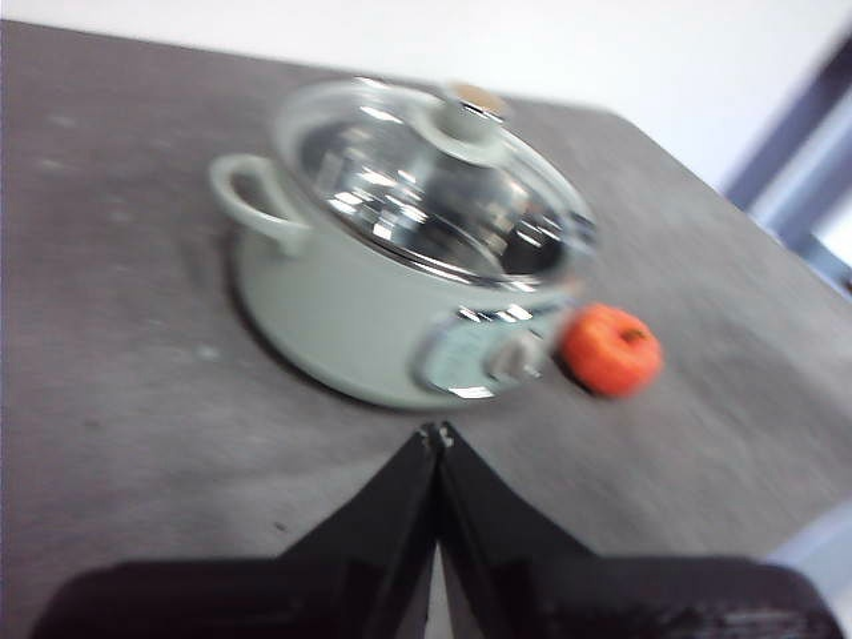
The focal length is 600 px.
Q: lateral offset of the pot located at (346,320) from the end effector's fingertips. Give it in cm.
A: 5.3 cm left.
Q: What is the projected distance from the fingertips to the pot along the approach direction? Give it in cm.
A: 22.4 cm.
Q: How much lateral travel brings the tool tip in line with the pumpkin? Give it in cm.
A: 14.7 cm right.
Q: how much further forward from the fingertips to the pumpkin
Give it in cm.
A: 34.8 cm.
